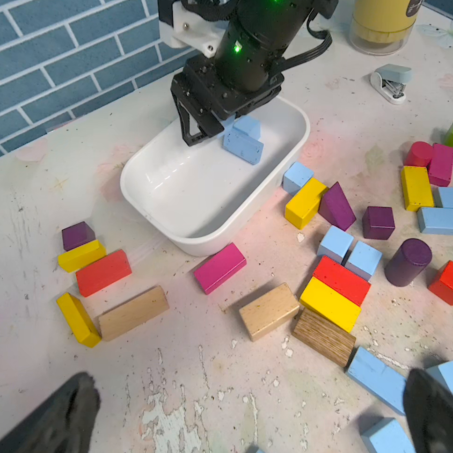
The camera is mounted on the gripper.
Along where the gripper points, the separation between its tips and the pink brick at <228, 260> is 24.0 centimetres.
Horizontally, the white tray at <197, 190> is offset from the gripper to the left.
Moving straight along its axis, the tool tip reaches the level of the white tray at <197, 190> after 33.8 centimetres.
To center on the pink brick at <228, 260>, the arm must translate left.
